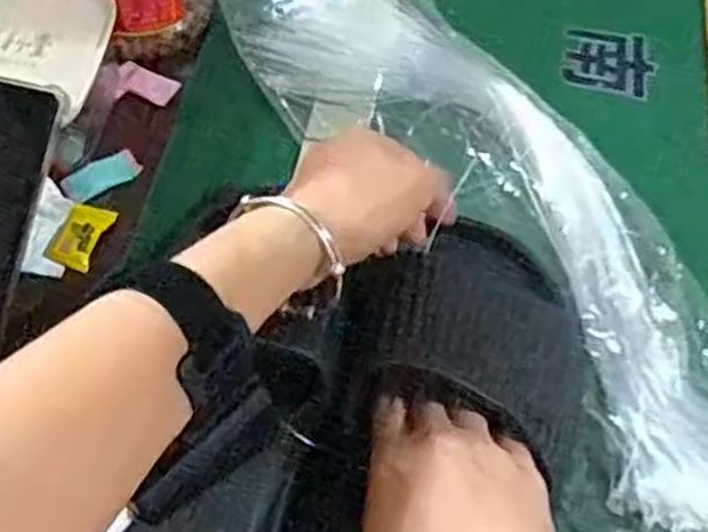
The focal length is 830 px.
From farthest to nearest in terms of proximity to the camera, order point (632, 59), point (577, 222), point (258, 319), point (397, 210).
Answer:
point (632, 59)
point (577, 222)
point (397, 210)
point (258, 319)

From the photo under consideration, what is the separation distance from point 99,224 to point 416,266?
180mm

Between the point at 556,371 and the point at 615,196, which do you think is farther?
the point at 615,196

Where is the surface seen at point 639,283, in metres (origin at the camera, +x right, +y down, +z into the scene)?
(0.147, 0.007, 0.467)

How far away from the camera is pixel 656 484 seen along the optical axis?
0.410 metres

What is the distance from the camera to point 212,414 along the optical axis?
33.5 cm

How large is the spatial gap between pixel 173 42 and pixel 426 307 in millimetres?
247

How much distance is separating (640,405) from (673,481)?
3.7 centimetres

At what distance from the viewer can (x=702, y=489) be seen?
0.413 m

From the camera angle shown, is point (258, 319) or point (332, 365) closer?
point (258, 319)

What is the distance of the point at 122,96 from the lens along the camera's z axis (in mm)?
514

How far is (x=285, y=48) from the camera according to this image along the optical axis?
1.757 feet

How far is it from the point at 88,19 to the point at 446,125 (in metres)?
0.223

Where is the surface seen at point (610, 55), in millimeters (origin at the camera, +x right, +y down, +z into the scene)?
(166, -139, 563)

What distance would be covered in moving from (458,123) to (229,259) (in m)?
0.236

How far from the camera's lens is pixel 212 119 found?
1.682 feet

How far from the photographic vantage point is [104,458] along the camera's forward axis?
263 mm

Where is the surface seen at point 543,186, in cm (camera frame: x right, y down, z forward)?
(10.6, -4.6, 49.3)

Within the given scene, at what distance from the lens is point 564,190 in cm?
49.3

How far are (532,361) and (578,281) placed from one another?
0.173 feet

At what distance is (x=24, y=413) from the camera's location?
24.1 centimetres

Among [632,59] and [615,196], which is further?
[632,59]

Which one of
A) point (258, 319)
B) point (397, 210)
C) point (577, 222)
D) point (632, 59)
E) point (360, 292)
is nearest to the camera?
point (258, 319)
